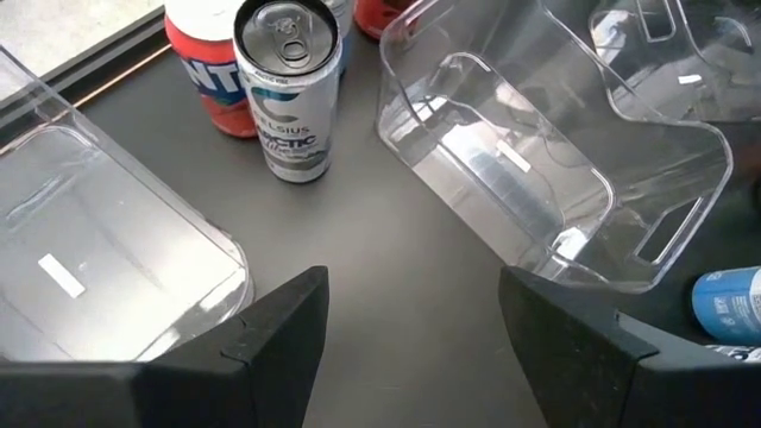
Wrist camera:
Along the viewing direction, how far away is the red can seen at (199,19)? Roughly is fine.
Approximately 228 mm.
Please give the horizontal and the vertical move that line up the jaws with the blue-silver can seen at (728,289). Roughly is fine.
Right 300 mm / down 123 mm.
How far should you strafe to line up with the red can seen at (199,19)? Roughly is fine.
Left 121 mm.
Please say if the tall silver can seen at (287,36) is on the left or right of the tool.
Left.
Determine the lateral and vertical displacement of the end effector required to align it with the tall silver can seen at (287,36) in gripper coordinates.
Left 61 mm / up 76 mm.
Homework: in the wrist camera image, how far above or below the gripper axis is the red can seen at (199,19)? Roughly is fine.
Up 89 mm.
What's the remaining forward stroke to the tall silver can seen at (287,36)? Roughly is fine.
Approximately 123 mm.
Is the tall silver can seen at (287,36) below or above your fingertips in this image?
Above.
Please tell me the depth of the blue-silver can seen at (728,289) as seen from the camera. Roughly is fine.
Approximately 343 mm.
